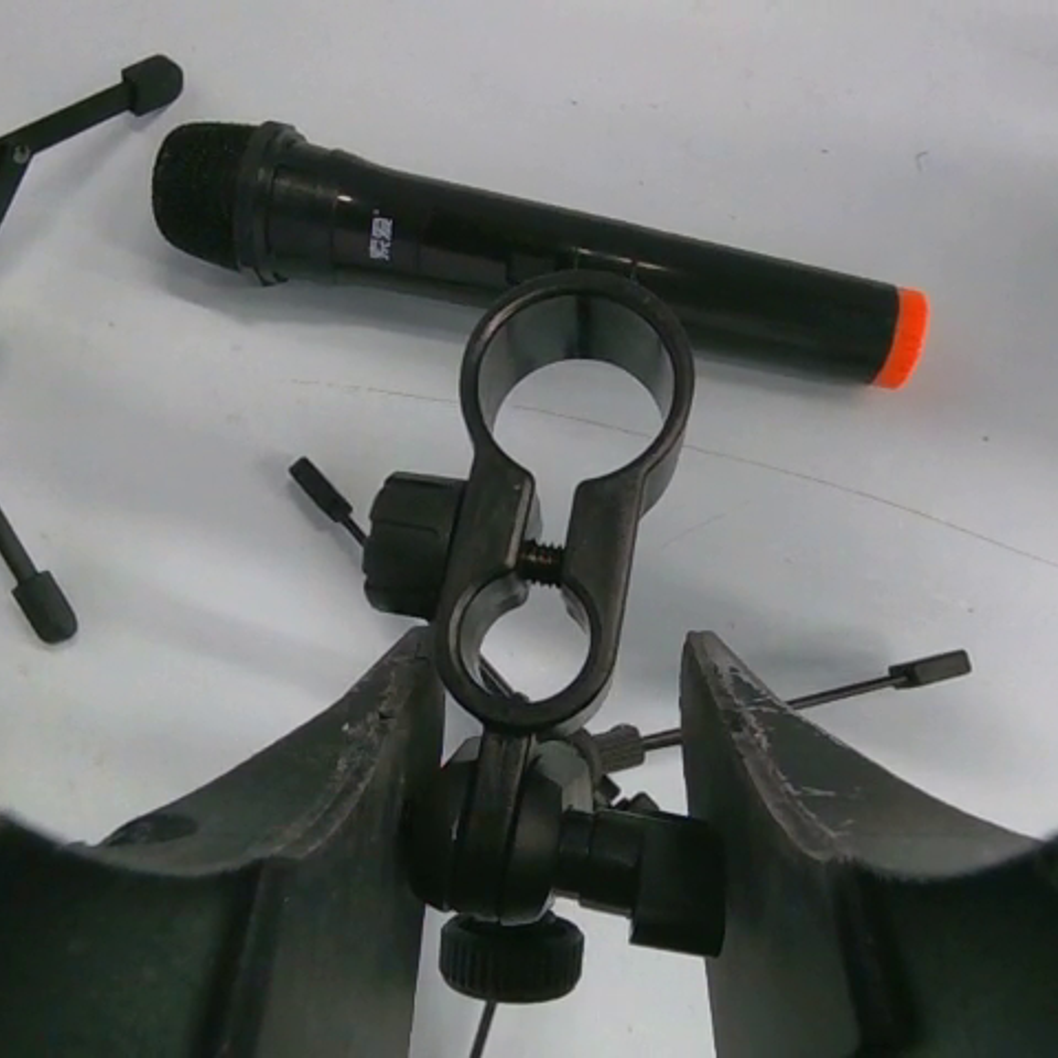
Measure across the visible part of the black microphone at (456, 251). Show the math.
Actual size ≈ 24.0 cm
Opposite edges: (155, 172), (912, 372)
Size in pixels = √((912 − 155)² + (372 − 172)²) = 783 px
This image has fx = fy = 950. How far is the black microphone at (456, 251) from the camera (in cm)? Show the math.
Depth = focal length × actual size ÷ size in pixels = 950 × 24.0 ÷ 783 = 29.1 cm
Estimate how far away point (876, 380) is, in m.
0.304
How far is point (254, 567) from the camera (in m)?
0.302
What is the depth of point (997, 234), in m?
0.334
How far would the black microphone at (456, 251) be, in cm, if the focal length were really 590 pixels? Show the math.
Depth = focal length × actual size ÷ size in pixels = 590 × 24.0 ÷ 783 = 18.1 cm
